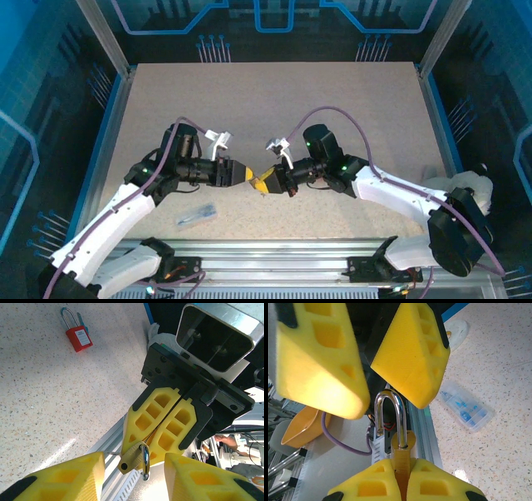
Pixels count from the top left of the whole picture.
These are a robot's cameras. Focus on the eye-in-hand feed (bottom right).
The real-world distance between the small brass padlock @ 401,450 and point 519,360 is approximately 323 mm.
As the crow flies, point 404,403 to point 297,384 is 388 mm.
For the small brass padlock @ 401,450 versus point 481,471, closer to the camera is the small brass padlock @ 401,450.
